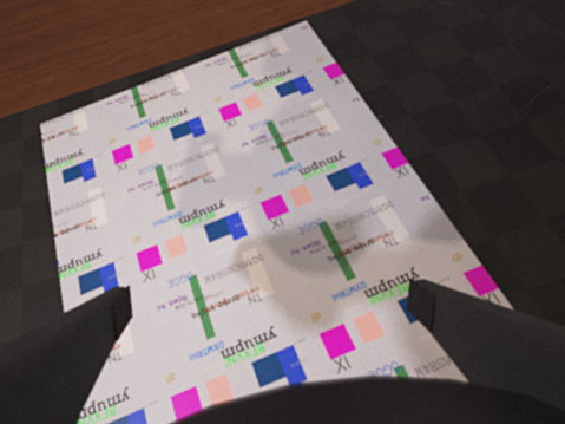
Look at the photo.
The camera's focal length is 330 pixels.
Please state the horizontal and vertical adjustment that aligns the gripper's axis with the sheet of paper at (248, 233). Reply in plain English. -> The horizontal and vertical correction to target the sheet of paper is 0.006 meters to the left and 0.005 meters up.
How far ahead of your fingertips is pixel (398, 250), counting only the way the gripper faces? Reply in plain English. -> Moving straight along its axis, the tool tip reaches the level of pixel (398, 250) after 0.050 meters.
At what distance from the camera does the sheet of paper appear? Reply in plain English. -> The sheet of paper lies at roughly 0.183 meters from the camera.
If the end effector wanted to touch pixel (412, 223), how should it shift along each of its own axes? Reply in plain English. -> Measured from the fingertips in the gripper frame, pixel (412, 223) lies 0.080 meters to the right, 0.012 meters up and 0.058 meters forward.
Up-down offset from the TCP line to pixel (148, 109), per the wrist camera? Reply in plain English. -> In the wrist view, the vertical jog that puts the tool tip in line with pixel (148, 109) is 0.077 meters up.
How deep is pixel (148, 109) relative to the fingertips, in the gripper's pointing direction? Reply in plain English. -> In the pointing direction, the distance still to close between the jaws and pixel (148, 109) is 0.133 meters.
